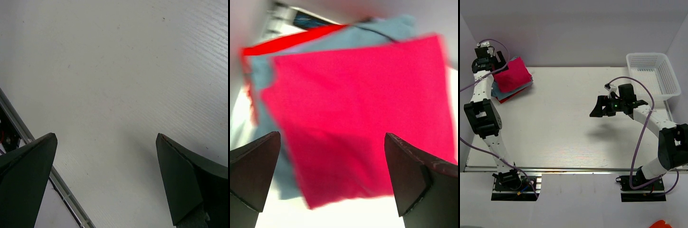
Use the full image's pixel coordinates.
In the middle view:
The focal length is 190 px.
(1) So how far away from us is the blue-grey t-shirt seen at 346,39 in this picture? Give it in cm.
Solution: Roughly 24.2 cm
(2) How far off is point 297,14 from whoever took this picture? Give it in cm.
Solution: Roughly 34.3 cm
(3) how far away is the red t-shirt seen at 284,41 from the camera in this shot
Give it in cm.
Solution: Roughly 31.1 cm
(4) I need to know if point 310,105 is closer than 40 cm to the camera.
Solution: Yes
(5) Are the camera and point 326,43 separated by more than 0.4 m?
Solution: No
